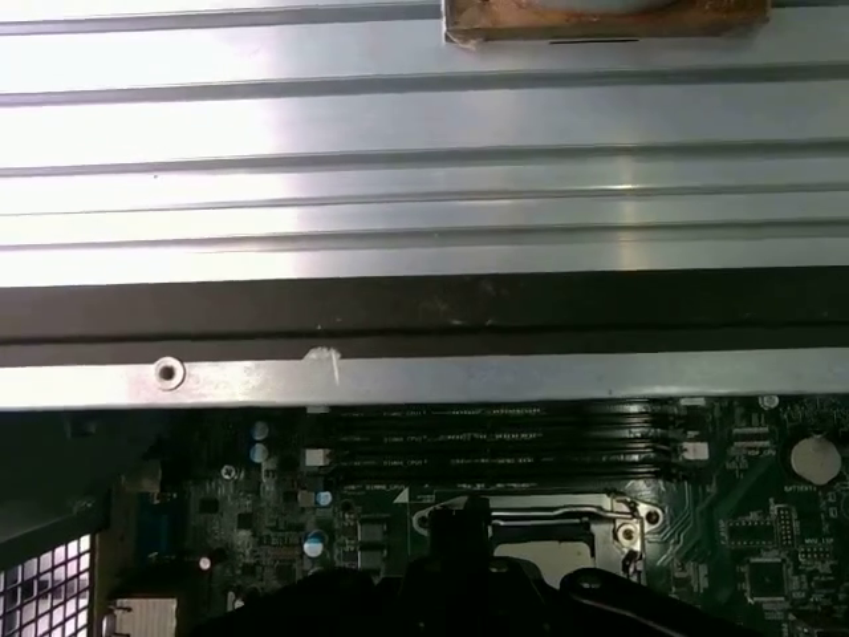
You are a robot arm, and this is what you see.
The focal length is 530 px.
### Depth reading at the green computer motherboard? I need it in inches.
around 8.6 inches

